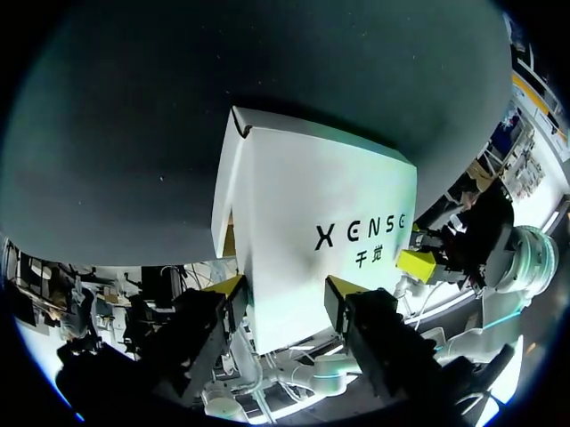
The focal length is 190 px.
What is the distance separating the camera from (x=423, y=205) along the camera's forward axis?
0.456 m

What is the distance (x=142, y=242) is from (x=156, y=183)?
0.349ft

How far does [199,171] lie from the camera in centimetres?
14.1

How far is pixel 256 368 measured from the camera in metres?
0.715

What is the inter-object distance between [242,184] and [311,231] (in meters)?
0.048

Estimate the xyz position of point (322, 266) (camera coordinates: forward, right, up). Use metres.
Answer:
(0.122, 0.025, -0.039)

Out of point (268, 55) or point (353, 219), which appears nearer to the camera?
point (268, 55)

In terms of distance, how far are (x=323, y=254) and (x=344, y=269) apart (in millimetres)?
31

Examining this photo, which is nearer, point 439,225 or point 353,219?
point 353,219

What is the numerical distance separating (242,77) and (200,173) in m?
0.083

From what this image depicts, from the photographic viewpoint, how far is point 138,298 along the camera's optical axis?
1.725m

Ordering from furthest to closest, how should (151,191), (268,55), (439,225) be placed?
1. (439,225)
2. (151,191)
3. (268,55)

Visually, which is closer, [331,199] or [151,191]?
[331,199]

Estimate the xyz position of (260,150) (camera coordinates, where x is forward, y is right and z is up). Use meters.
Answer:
(0.088, -0.013, 0.028)

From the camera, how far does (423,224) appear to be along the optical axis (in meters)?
1.007

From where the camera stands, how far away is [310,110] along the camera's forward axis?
0.130 meters

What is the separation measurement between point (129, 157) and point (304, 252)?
14.4 centimetres

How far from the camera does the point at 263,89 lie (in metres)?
0.105

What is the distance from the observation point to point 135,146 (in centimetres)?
9.8

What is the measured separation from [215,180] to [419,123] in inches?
9.54

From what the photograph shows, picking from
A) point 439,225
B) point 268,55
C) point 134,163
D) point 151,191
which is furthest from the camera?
point 439,225

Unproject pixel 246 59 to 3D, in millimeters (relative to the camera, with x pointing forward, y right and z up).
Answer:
(84, -24, 89)

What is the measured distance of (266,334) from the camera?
0.111 metres
